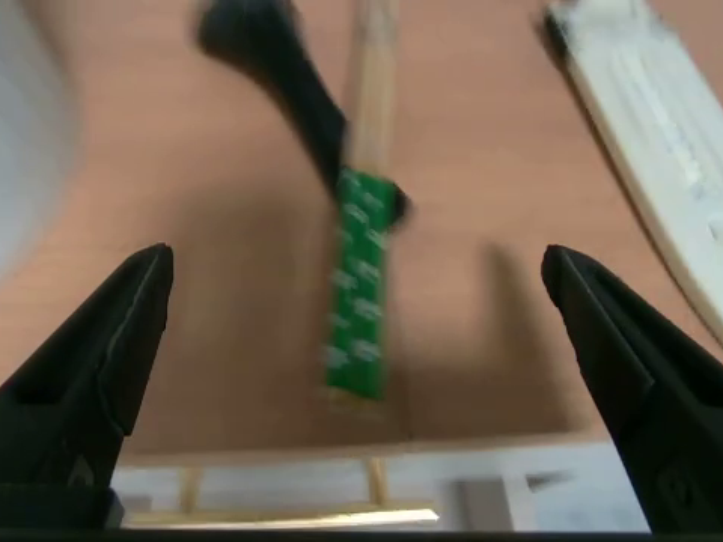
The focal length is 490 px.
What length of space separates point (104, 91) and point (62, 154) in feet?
0.131

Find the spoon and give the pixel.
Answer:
(282, 70)

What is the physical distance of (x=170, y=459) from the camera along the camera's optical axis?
0.452 ft

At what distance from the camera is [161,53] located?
223 mm

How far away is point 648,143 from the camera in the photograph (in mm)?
203

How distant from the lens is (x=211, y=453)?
0.141 meters

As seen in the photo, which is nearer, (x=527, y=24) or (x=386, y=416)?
(x=386, y=416)

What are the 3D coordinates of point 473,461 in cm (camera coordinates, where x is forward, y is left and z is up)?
(14.8, -3.3, -5.6)

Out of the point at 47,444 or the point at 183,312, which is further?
the point at 183,312

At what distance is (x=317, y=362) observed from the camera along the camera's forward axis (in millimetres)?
156

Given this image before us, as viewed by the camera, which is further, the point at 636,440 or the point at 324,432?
the point at 324,432

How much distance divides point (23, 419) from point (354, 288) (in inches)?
3.86

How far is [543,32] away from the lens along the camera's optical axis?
24.9cm

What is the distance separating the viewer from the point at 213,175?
7.63 inches

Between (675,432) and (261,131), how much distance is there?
0.575 feet

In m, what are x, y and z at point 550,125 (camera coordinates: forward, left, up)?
(0.218, -0.081, 0.063)

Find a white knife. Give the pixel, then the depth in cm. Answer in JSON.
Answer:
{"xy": [681, 181], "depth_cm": 19.5}

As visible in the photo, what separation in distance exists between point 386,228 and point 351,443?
0.072 meters

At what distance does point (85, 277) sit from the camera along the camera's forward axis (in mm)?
168
